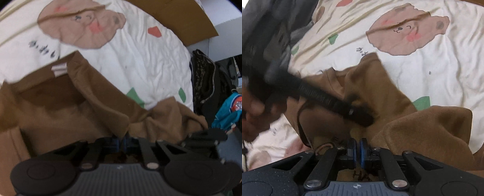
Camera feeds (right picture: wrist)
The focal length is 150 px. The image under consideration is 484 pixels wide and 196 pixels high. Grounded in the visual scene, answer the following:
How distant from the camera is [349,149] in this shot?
10.2 cm

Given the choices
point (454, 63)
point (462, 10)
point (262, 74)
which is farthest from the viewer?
point (462, 10)

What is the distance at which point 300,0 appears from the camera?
1.970 ft

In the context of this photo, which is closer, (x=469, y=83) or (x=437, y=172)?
(x=437, y=172)

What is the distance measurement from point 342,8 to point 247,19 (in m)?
0.541

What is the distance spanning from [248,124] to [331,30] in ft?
1.560

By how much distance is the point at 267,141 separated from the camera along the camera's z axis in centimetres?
39.6

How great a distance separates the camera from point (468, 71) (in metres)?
0.210

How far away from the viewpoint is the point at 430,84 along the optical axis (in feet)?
0.770

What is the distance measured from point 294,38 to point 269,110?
1.996 feet

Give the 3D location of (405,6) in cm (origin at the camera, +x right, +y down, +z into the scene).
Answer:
(13.3, -29.4, 38.7)

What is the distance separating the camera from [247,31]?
0.106 metres

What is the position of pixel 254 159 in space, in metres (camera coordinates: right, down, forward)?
(-0.367, 0.201, 0.365)

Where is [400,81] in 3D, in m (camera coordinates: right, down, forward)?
(0.070, -0.030, 0.269)

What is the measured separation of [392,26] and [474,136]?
331mm

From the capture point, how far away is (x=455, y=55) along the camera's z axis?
9.34 inches

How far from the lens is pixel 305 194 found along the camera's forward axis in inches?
1.84

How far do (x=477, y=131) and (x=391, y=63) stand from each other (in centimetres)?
21.2

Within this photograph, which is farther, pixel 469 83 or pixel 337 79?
pixel 337 79

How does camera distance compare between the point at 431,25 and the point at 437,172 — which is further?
the point at 431,25

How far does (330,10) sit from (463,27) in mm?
543

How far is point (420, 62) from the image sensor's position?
26.8 cm

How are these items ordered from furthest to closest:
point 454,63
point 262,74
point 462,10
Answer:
1. point 462,10
2. point 454,63
3. point 262,74
